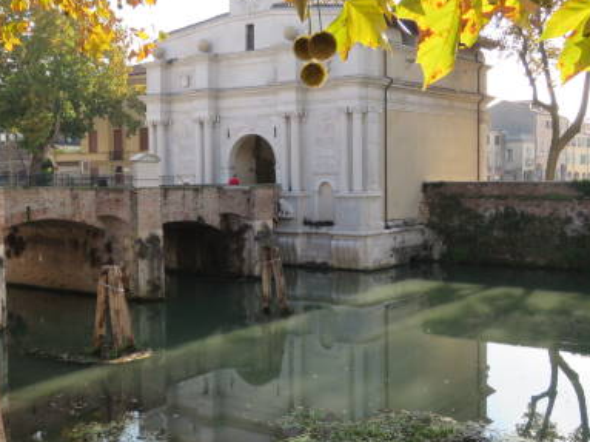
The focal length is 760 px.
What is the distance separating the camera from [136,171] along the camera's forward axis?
924 inches

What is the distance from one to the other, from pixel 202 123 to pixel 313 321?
14.4m

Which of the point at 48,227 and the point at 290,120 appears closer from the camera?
the point at 48,227

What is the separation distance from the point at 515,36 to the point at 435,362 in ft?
62.1

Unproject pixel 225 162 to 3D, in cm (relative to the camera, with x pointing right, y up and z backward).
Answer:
(-301, 254, -3264)

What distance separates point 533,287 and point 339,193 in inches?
315

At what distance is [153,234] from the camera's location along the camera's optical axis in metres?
23.4

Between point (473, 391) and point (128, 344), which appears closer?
point (473, 391)

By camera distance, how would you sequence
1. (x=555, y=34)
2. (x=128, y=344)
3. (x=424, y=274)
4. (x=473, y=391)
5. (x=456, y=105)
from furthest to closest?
(x=456, y=105) > (x=424, y=274) > (x=128, y=344) > (x=473, y=391) > (x=555, y=34)

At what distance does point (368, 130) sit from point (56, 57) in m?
13.1

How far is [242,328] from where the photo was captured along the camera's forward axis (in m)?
20.1

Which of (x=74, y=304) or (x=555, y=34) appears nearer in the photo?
(x=555, y=34)

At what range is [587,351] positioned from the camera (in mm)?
17295

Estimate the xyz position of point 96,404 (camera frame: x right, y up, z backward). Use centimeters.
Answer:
(-360, -332, -1360)

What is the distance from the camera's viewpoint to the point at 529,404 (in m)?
13.6

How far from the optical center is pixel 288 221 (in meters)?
30.4

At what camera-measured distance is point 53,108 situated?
30.6 metres

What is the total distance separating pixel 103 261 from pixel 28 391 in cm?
1003

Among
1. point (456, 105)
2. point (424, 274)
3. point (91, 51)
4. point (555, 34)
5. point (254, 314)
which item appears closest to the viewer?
point (555, 34)

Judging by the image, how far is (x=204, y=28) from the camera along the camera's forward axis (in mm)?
32485

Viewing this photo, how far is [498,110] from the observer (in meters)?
73.3

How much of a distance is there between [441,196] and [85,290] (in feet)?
50.9

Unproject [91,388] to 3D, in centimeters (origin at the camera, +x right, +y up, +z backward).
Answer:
(-393, -324, -1451)
